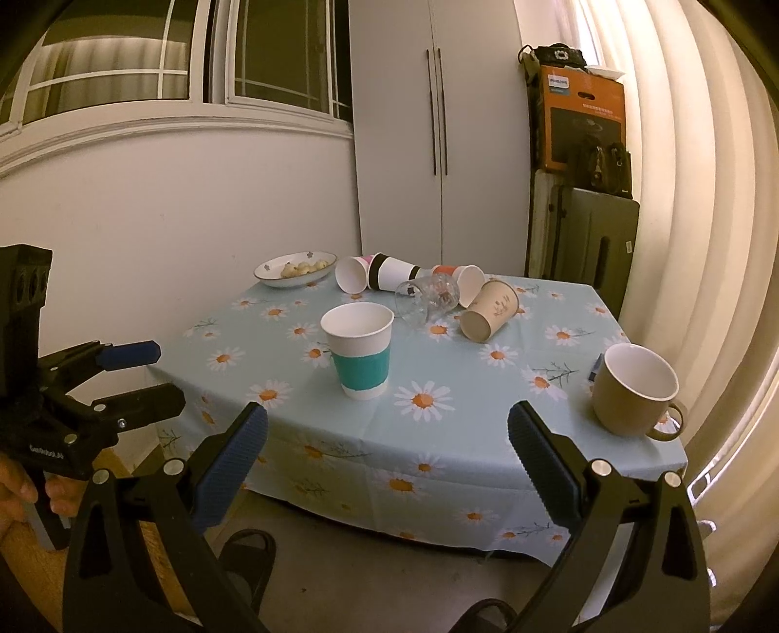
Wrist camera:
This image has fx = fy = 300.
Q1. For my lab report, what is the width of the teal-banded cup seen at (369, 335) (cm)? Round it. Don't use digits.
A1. Six centimetres.

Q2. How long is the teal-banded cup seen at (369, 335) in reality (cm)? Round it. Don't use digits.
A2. Eleven centimetres.

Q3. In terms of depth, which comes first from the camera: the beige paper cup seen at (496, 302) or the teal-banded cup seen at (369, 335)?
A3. The teal-banded cup.

